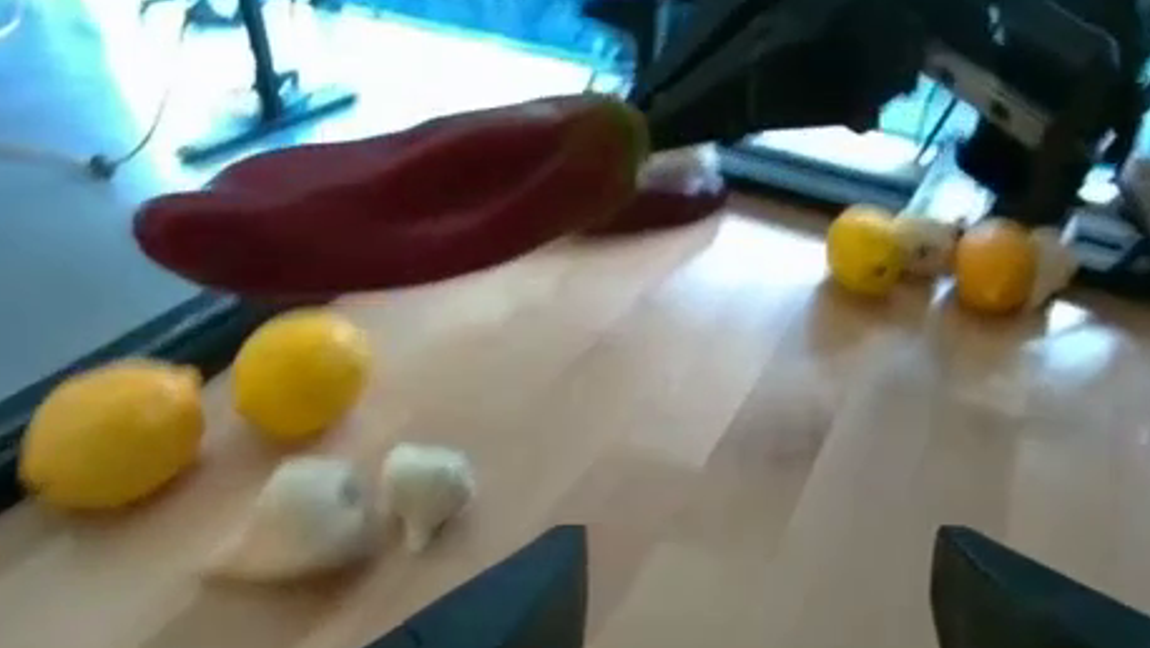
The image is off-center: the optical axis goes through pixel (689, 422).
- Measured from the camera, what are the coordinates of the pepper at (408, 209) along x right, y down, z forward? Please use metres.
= (-0.066, -0.050, 0.190)
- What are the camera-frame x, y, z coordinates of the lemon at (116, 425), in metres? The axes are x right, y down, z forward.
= (-0.224, 0.001, 0.315)
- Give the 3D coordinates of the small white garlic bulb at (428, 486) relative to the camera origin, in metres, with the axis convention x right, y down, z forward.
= (-0.105, 0.026, 0.327)
